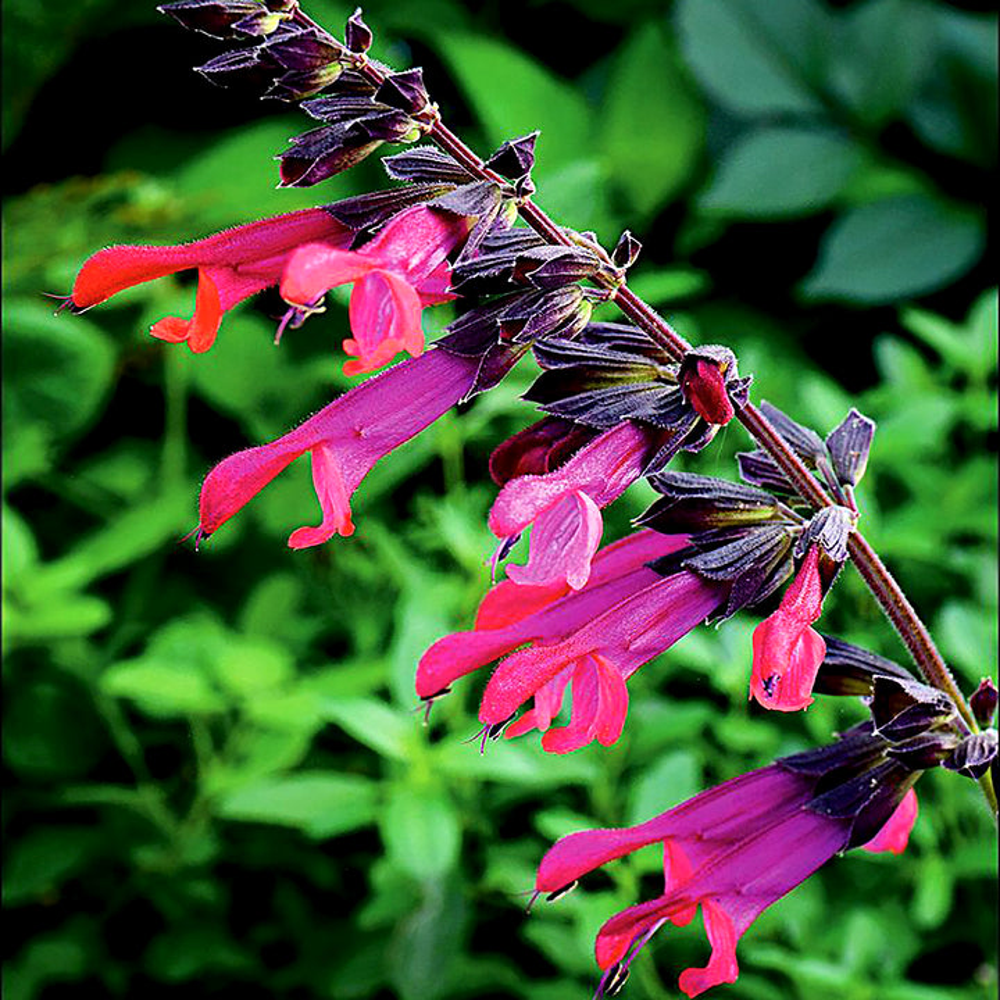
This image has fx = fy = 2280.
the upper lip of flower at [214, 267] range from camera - 264 millimetres
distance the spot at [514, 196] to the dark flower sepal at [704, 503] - 42 millimetres
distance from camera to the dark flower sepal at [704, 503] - 263 millimetres
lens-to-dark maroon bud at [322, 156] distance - 250 millimetres
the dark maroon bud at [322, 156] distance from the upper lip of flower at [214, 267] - 22 millimetres
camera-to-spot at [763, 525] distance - 266 millimetres
